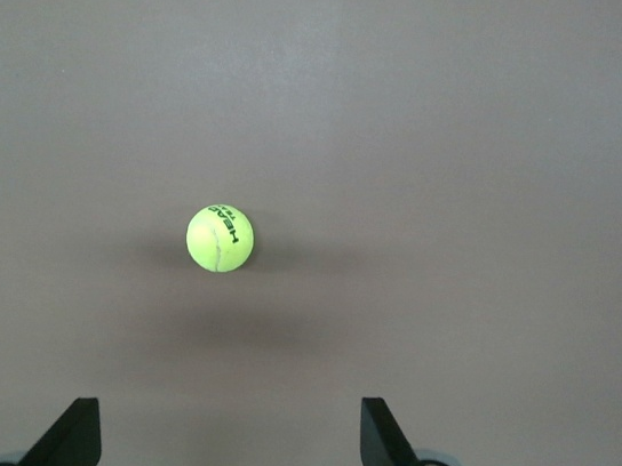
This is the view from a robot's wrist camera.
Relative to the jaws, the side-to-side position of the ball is 3 cm left.
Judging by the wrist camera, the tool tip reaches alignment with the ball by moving up.
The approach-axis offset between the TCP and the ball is 26 cm.
